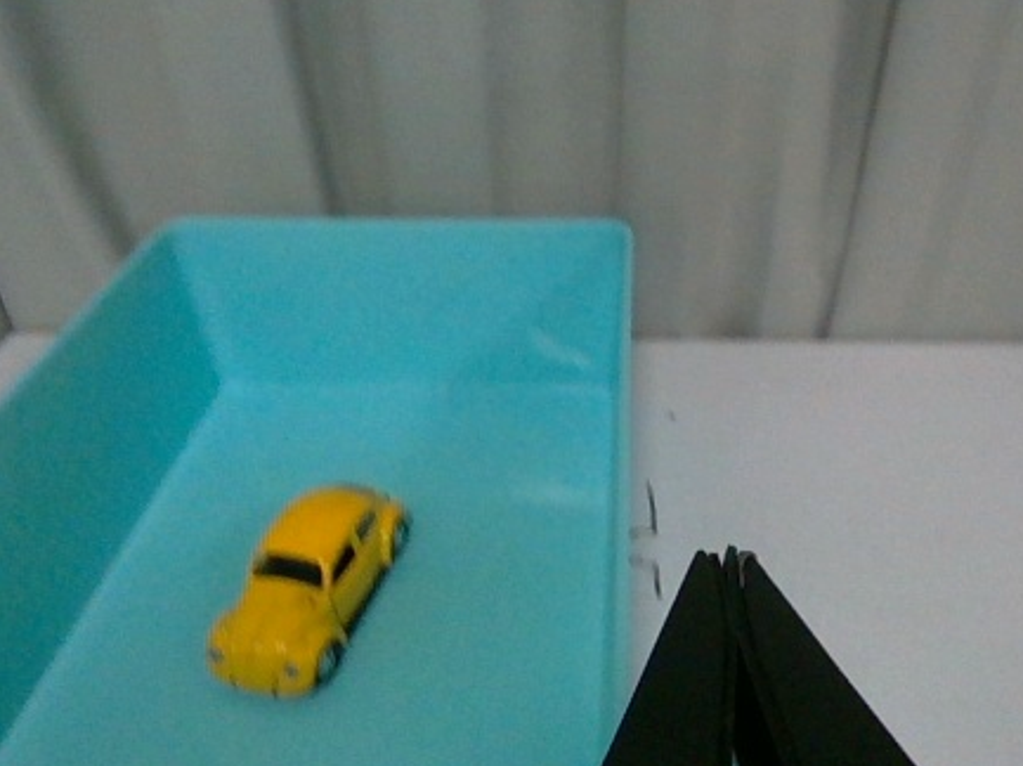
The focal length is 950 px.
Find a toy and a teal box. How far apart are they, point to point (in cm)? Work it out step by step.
Toy: pixel (329, 547), depth ≈ 37.6 cm
Teal box: pixel (62, 760), depth ≈ 34.6 cm
Offset in the image plane ≈ 11.7 cm
Depth offset = 37.6 − 34.6 = 3.0 cm
Straight-line distance = √(offset in the image plane² + depth offset²) = √(11.7² + 3.0²) = 12.1 cm
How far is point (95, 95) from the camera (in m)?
0.498
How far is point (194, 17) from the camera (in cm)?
46.2
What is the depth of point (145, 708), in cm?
36.2
